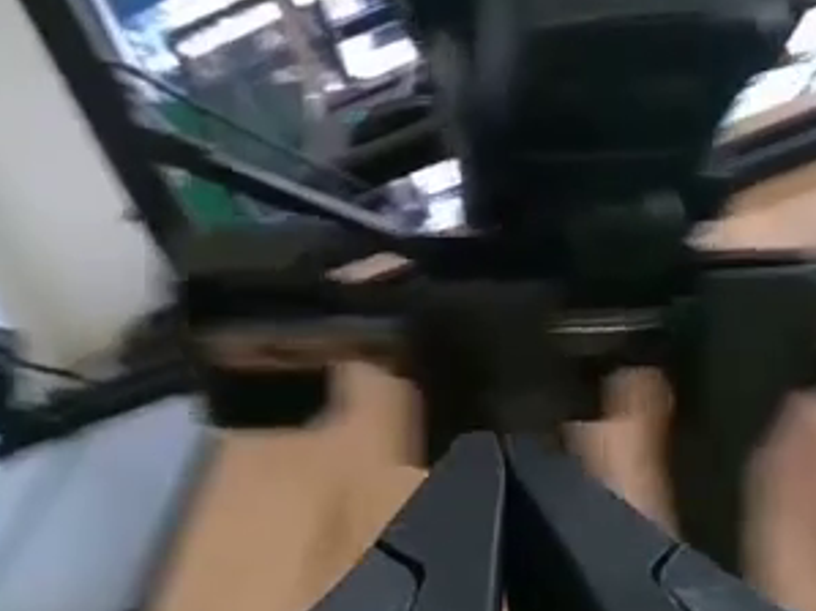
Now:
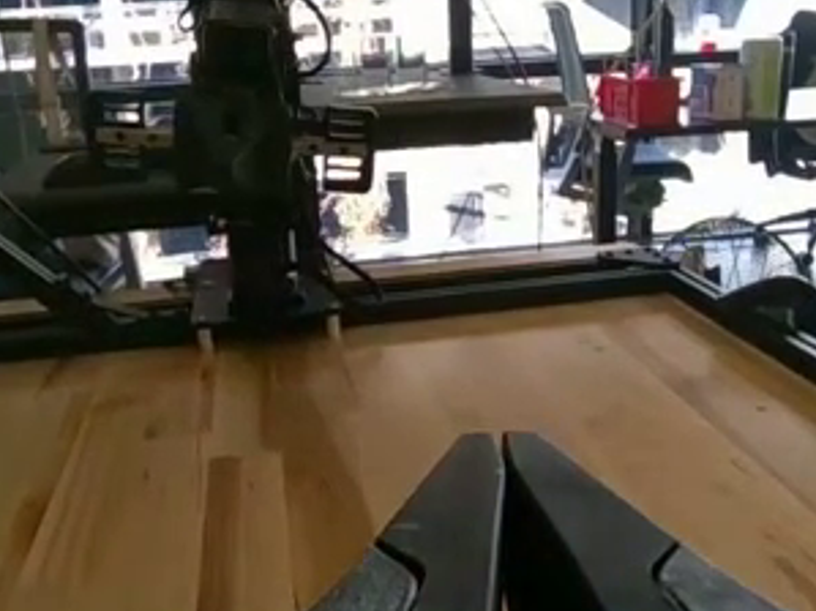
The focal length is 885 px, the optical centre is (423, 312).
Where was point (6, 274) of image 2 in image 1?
[367, 239]
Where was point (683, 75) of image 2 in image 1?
out of view
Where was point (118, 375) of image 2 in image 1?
hidden
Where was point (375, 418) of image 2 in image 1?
hidden
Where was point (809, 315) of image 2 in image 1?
out of view
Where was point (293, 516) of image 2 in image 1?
hidden
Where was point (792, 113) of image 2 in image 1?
out of view
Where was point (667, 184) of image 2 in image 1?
out of view
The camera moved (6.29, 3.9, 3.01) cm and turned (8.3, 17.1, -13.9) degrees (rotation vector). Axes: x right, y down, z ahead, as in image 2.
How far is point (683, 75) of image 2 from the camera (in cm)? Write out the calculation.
In image 1: out of view, so can't triangulate
Depth ≈ 249.4 cm
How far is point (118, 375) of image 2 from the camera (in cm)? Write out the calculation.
In image 1: hidden, so can't triangulate
Depth ≈ 68.2 cm
